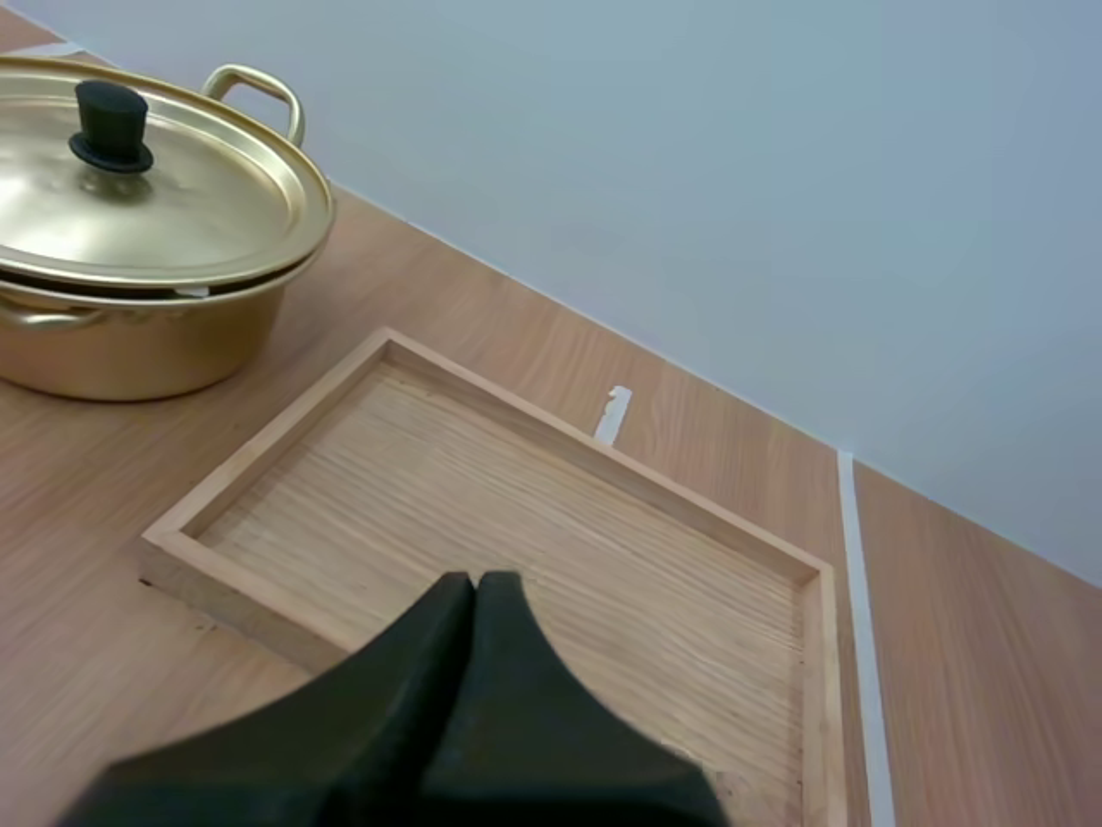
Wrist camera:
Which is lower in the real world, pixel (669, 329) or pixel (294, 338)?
pixel (294, 338)

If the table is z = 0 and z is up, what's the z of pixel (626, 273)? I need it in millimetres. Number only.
42

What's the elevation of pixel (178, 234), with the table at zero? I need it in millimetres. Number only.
73

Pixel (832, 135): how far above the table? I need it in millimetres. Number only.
173

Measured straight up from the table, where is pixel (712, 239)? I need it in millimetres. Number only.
90

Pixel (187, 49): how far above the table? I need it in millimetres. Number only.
38

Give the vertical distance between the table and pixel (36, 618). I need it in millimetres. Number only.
0

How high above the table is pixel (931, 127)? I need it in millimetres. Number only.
199

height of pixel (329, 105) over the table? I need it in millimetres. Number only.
50

